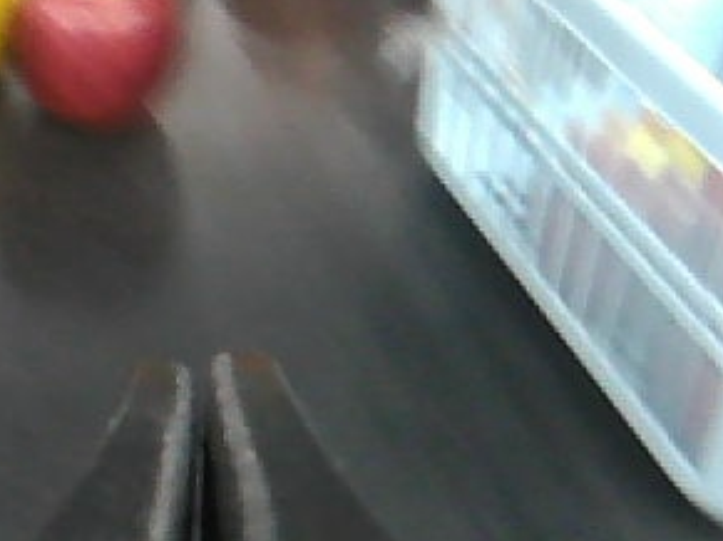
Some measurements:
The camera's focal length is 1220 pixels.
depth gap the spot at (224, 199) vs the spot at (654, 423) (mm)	100
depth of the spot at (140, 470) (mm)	92
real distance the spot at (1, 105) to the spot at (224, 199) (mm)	125
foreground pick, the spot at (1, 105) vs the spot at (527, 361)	spot at (527, 361)
